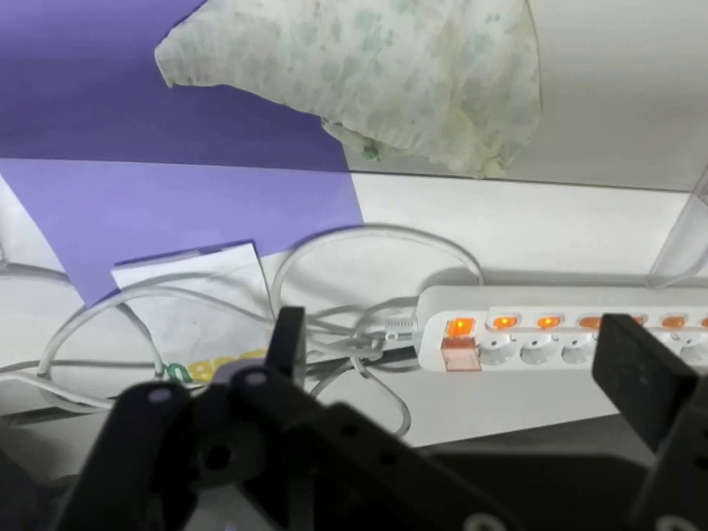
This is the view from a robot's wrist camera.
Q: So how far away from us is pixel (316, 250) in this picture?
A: I'd say 47.7 cm.
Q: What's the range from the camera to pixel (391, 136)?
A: I'd estimate 38.7 cm.
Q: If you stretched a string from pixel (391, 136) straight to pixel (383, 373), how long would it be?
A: Straight line: 28.0 cm.
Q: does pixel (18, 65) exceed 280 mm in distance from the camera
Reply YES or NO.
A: YES
